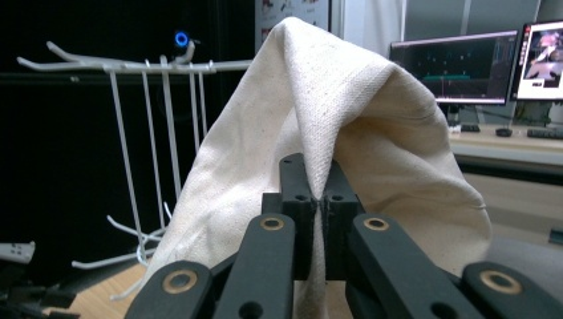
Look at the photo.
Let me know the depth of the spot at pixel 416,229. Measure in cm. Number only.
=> 16.0
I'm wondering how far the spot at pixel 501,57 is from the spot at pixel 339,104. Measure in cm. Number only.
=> 173.7
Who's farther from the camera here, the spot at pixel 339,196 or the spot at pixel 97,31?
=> spot at pixel 97,31
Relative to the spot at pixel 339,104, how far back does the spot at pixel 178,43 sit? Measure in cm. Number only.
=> 131.2
